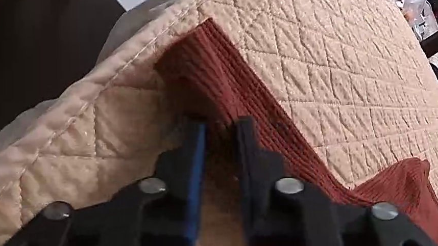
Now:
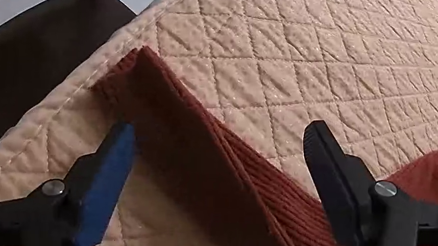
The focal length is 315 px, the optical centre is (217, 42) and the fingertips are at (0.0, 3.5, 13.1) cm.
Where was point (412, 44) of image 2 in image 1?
[389, 62]
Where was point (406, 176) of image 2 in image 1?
[388, 177]
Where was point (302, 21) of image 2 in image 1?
[313, 27]
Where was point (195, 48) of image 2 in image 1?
[232, 38]
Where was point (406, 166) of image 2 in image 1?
[386, 169]
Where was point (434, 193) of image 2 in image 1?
[408, 194]
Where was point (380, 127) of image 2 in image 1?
[368, 132]
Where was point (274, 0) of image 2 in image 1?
[292, 4]
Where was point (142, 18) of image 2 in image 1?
[184, 1]
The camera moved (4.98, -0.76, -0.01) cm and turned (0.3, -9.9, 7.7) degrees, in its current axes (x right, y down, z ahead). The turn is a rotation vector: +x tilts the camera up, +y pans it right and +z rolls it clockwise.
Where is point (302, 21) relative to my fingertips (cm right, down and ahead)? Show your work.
Same point in image 1: (313, 27)
Lens distortion: small
Corrected for the turn = (313, 27) rotated by (-0.3, 9.9, -7.7) degrees = (373, 10)
Shift in x = 373 - 302 = 71 px
Pixels from centre = 373 - 217 = 156 px
Depth = (focal length * move right - pixels from centre * move ahead) / shift = (315 * 4.98 - 156 * (-0.01)) / 71 = (1568.7 - (-1.56)) / 71 = 1570.26 / 71 = 22.1 cm
Right of the camera = (x - centre x) * depth / focal length = (302 - 217) * 22.1 / 315 = 6.0 cm
Down from the camera = (y - centre y) * depth / focal length = (21 - 42) * 22.1 / 315 = -1.5 cm
Offset = (right, down, depth) - fingertips = (6.0, -1.5, 22.1) - (0.0, 3.5, 13.1) = (6.0, -5.0, 9.0) cm
Between the fingers? no
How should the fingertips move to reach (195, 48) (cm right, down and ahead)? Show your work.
Same point in image 1: (232, 38)
Lens distortion: small
Corrected for the turn = (232, 38) rotated by (-0.3, 9.9, -7.7) degrees = (287, 34)
Shift in x = 287 - 195 = 92 px
Pixels from centre = 287 - 217 = 70 px
Depth = (focal length * move right - pixels from centre * move ahead) / shift = (315 * 4.98 - 70 * (-0.01)) / 92 = (1568.7 - (-0.7)) / 92 = 1569.4 / 92 = 17.1 cm
Right of the camera = (x - centre x) * depth / focal length = (195 - 217) * 17.1 / 315 = -1.2 cm
Down from the camera = (y - centre y) * depth / focal length = (48 - 42) * 17.1 / 315 = 0.3 cm
Offset = (right, down, depth) - fingertips = (-1.2, 0.3, 17.1) - (0.0, 3.5, 13.1) = (-1.2, -3.2, 4.0) cm
Between the fingers? no
